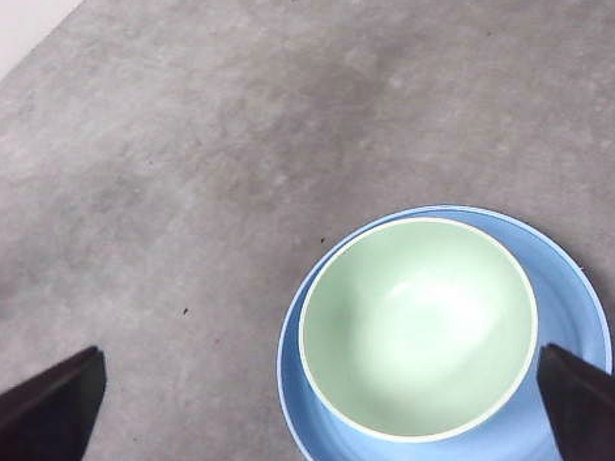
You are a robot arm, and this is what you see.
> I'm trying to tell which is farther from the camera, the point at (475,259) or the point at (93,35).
The point at (93,35).
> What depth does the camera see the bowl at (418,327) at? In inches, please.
15.3in.
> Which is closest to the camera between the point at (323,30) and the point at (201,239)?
The point at (201,239).
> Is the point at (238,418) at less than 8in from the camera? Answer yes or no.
No.
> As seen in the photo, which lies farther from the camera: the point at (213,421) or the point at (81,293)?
The point at (81,293).
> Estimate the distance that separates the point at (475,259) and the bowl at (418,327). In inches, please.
2.4in.
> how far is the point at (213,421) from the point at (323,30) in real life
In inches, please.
15.4in.
